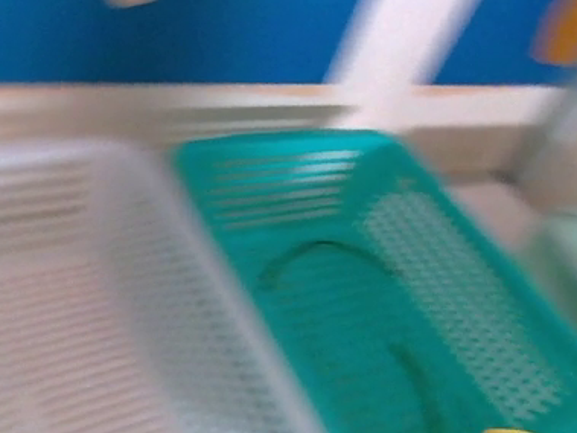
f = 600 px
Do you think the spot at pixel (x=378, y=11) or the spot at pixel (x=5, y=75) is closer to the camera? Answer in JSON. -> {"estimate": "spot at pixel (x=5, y=75)"}
What is the distance between the spot at pixel (x=146, y=410) and the spot at pixel (x=516, y=346), measured point to point in centimetres? Answer in JSON. -> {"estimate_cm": 31.7}
Guess how far the spot at pixel (x=474, y=26) is from the lens. Give it in centimetres. Answer in JSON. -> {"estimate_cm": 66.9}
The spot at pixel (x=516, y=346) vs the spot at pixel (x=160, y=276): how much deeper into the scene is the first in centimetres? Answer in JSON. -> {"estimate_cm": 8.1}
Camera-to-spot at pixel (x=146, y=410) range in centimetres? Answer in JSON. -> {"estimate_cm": 42.6}
Find the distance between the spot at pixel (x=216, y=9) and the camera. Give it in centimetres. Answer in JSON. -> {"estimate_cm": 49.5}
What is the direct line distance between the spot at pixel (x=160, y=276) and the spot at pixel (x=216, y=9) in centimetres? Answer in JSON. -> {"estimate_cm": 22.4}
Length of the straight line joining the spot at pixel (x=474, y=26) and the spot at pixel (x=5, y=75) in centimetres? Answer in JSON. -> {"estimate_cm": 48.1}
